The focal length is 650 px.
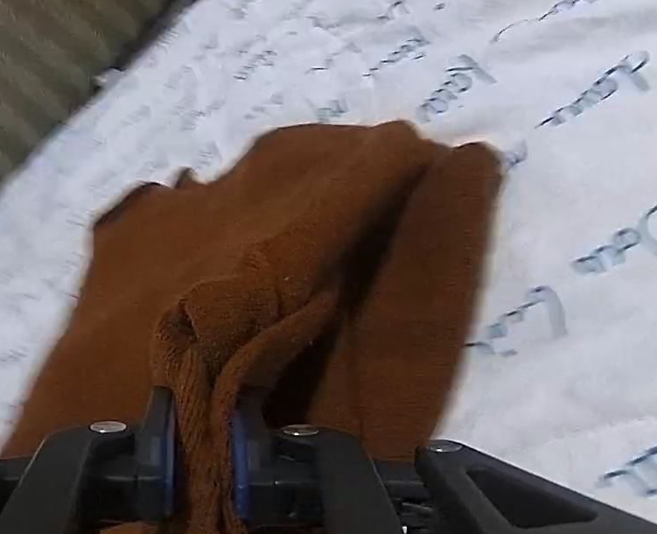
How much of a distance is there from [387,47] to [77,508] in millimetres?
322

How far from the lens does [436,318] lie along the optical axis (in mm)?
198

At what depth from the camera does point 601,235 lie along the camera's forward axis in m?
0.183

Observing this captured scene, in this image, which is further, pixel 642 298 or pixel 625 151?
pixel 625 151

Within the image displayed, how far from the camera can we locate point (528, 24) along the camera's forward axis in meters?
0.264

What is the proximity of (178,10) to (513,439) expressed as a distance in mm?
1309

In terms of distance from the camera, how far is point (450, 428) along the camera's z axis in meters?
0.178

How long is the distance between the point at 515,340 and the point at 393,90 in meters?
0.173

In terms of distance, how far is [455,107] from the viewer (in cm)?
27.2

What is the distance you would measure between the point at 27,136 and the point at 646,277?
3.936 ft

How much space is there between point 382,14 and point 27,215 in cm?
45.2

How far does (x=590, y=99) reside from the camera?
0.217 meters

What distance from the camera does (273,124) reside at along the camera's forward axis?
0.392 meters

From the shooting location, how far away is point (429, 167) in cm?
23.0

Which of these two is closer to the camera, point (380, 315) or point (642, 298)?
point (642, 298)

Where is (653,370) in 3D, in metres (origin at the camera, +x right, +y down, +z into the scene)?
(0.083, 0.026, 0.148)

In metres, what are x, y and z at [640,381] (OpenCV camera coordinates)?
(0.080, 0.028, 0.149)

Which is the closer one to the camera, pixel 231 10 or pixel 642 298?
pixel 642 298

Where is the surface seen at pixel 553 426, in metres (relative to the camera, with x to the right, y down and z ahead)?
(0.060, 0.041, 0.160)

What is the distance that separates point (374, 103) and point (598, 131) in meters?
0.142

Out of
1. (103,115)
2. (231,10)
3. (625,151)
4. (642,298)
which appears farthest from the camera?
(103,115)

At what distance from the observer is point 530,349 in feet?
0.586

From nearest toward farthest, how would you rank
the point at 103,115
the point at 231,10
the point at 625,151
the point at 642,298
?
the point at 642,298 → the point at 625,151 → the point at 231,10 → the point at 103,115
